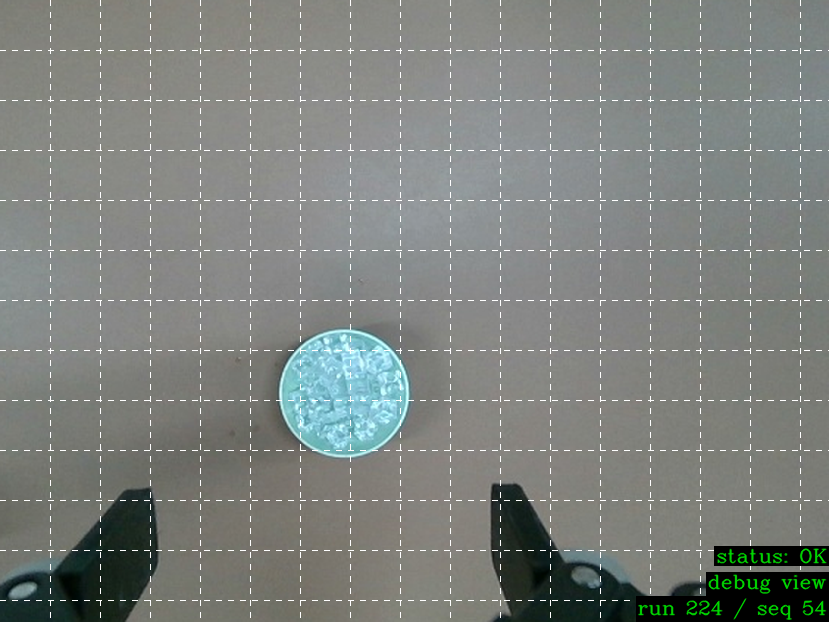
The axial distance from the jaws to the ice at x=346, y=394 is 17.0 inches.
